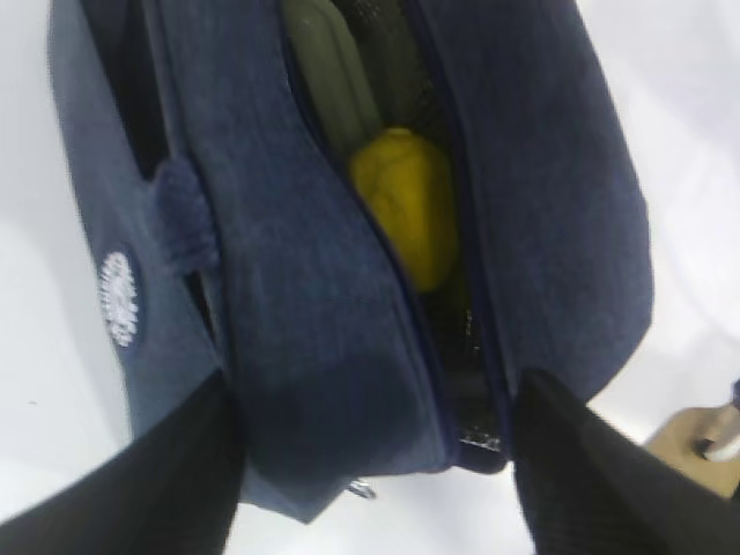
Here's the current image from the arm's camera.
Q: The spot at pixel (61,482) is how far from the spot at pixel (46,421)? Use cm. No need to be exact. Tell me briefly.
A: 3 centimeters or so.
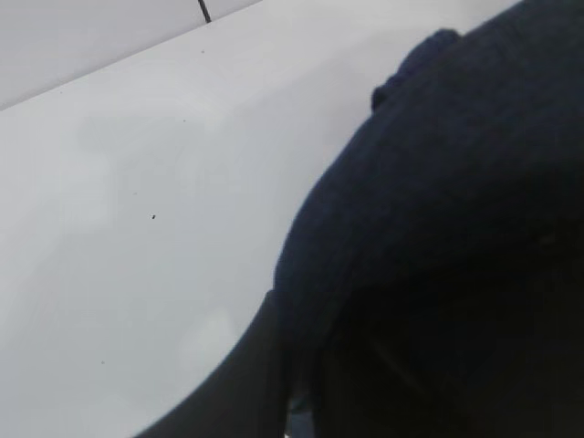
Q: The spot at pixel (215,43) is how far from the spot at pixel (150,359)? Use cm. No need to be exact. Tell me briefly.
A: 26 centimeters or so.
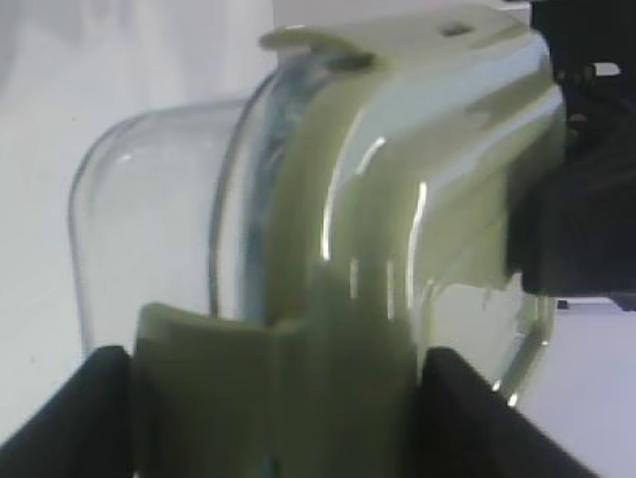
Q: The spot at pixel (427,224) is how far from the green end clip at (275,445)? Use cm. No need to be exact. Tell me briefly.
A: 4 centimeters or so.
